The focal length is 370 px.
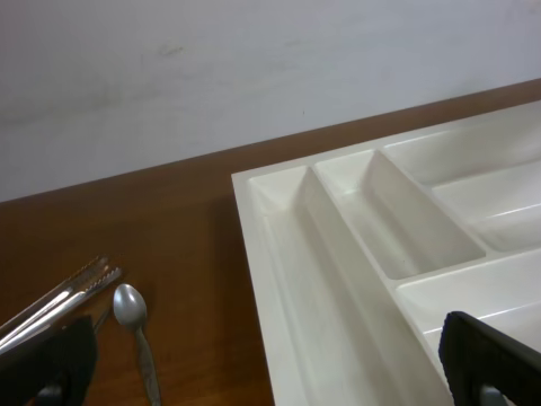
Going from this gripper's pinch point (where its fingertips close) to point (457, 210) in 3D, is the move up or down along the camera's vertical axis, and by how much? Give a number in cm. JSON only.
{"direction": "up", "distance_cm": 2.7}

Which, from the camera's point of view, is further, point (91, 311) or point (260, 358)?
point (91, 311)

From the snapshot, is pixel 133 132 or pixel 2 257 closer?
pixel 2 257

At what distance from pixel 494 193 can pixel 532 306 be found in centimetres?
12.5

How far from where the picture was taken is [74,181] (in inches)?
24.11

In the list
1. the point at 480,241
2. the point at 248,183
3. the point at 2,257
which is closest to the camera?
the point at 480,241

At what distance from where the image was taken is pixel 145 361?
0.294 m

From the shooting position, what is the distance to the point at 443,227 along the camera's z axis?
12.26 inches

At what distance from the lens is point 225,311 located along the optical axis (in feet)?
1.067

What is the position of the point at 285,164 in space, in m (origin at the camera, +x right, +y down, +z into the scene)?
(0.018, -0.046, 0.435)

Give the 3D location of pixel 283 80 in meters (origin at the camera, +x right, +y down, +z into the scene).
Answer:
(0.021, -0.195, 0.584)

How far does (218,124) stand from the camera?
23.72 inches

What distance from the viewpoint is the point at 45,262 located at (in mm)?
438

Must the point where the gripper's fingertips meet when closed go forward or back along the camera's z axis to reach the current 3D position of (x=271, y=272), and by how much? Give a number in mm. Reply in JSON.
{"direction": "forward", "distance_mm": 188}

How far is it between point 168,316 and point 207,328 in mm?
44

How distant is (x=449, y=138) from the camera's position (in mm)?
437

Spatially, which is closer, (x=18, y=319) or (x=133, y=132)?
(x=18, y=319)

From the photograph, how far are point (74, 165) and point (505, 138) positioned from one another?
631 mm

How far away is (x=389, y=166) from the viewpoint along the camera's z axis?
1.303 feet

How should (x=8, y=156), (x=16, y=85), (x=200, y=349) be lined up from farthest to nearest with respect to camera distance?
(x=8, y=156) > (x=16, y=85) > (x=200, y=349)

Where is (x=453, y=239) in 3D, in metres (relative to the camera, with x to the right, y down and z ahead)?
(0.150, 0.030, 0.299)

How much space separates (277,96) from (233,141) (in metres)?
0.104

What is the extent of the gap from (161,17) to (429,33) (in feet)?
1.366

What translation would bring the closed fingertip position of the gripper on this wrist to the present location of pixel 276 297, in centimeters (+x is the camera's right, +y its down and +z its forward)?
(0.5, 3.3, 16.6)

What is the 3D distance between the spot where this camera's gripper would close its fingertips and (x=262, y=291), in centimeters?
17.5

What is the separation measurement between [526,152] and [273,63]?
37.0 centimetres

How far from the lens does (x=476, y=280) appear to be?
0.260m
